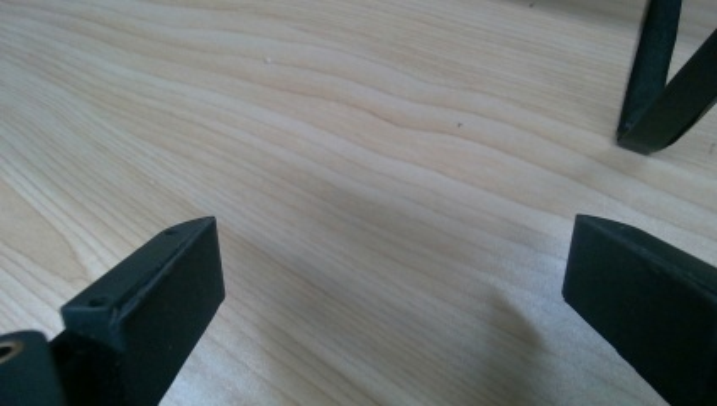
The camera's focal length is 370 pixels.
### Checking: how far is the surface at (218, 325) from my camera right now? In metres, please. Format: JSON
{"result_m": 0.119}

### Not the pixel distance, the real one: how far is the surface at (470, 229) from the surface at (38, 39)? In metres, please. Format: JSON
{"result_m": 0.250}

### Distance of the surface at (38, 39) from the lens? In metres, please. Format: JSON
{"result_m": 0.203}

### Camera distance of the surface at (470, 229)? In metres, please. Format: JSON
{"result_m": 0.133}

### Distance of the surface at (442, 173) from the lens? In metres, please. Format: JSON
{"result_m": 0.146}

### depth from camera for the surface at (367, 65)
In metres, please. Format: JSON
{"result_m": 0.181}

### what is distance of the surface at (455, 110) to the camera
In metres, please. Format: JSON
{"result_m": 0.162}

